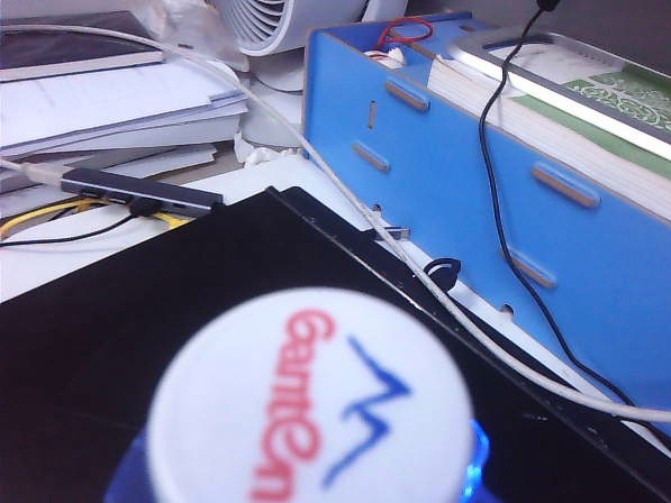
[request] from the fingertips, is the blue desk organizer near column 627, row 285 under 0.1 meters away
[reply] no
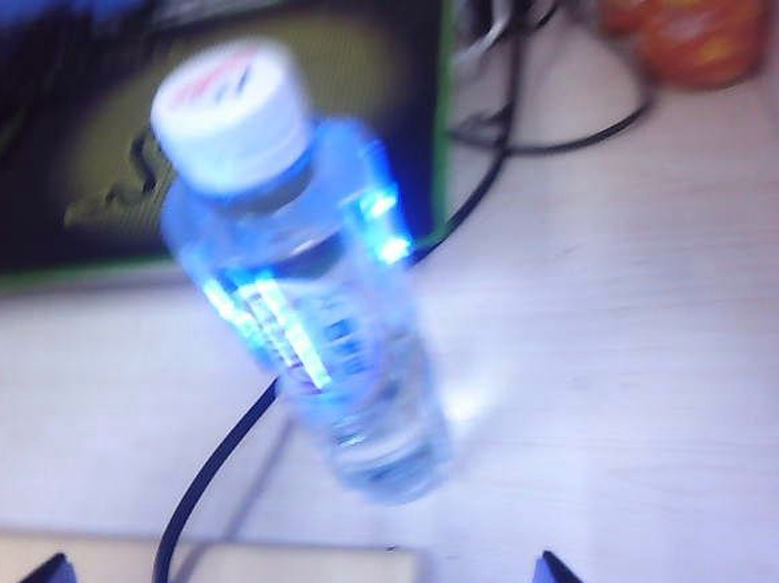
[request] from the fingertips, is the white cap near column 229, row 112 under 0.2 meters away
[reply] yes
